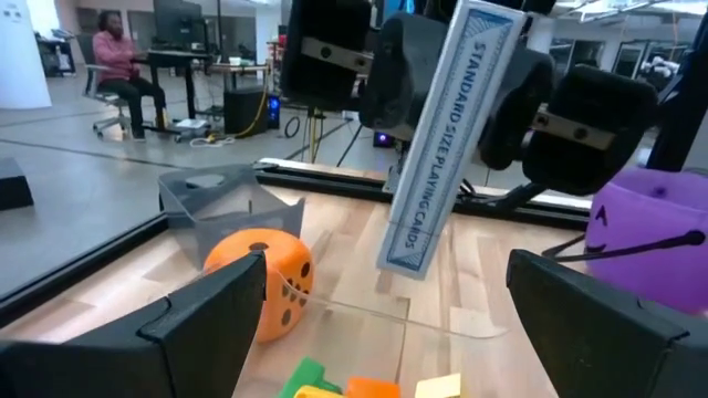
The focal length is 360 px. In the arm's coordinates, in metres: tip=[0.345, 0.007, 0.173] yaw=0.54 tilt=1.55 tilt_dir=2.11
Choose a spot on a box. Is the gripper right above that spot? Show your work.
Box: pixel (440, 138)
Spot straight below the gripper: below the image
Gap right in the image ≈ 0.014 m
Gap up in the image ≈ 0.019 m
Image right, in the arm's axes = (cos(yaw), sin(yaw)) = (cos(0.54), sin(0.54)) = (0.858, 0.514)
Image up, in the arm's axes = (-sin(yaw), cos(yaw)) = (-0.514, 0.858)
Move = gap right × image right + gap up × image up = 0.014 × (0.858, 0.514) + 0.019 × (-0.514, 0.858) = (0.002, 0.023) m
Target = tip + move = (0.345, 0.007) + (0.002, 0.023) = (0.347, 0.030) m
Distance to move = √(0.002² + 0.023²) = 0.023 m
Lined up (within 0.02 m)? 0.023 ≥ 0.02, so no
